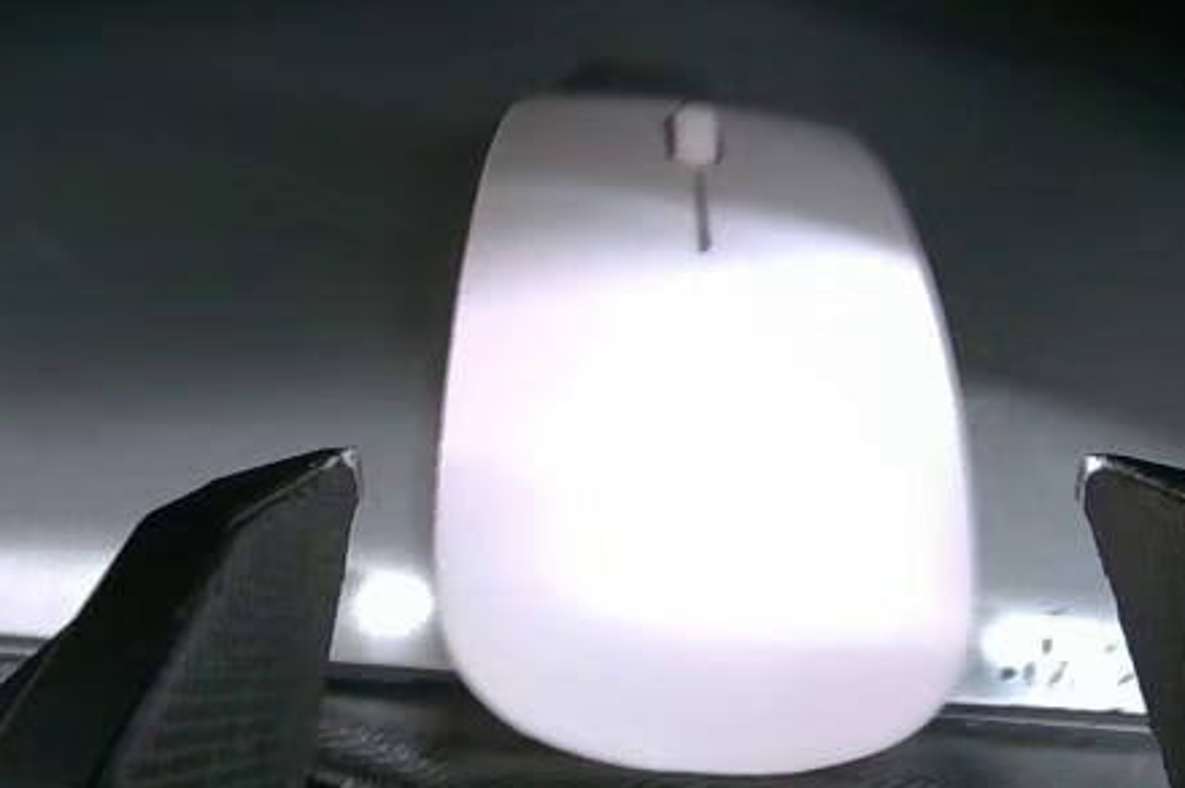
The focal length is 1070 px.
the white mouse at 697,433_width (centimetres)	5.7
